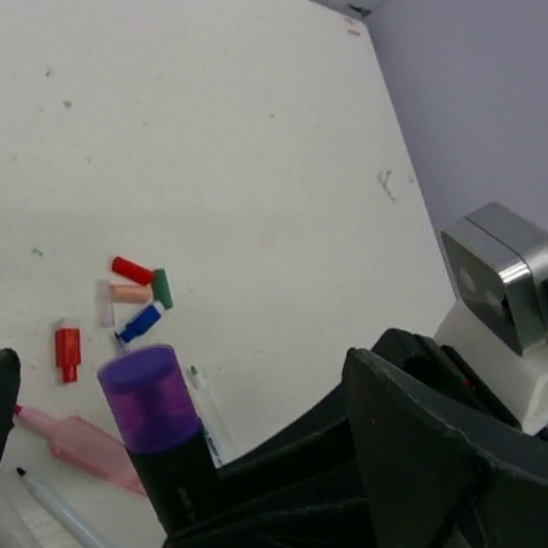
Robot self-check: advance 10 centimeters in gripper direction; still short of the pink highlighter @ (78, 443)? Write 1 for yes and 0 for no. 0
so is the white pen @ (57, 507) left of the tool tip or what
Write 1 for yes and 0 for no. 1
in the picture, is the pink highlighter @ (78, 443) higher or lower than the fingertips lower
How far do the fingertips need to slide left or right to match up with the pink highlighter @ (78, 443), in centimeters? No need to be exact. left by 8 centimeters
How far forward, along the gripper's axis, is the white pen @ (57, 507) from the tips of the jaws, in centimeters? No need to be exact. 3 centimeters
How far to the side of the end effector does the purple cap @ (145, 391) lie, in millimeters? left by 15 millimeters
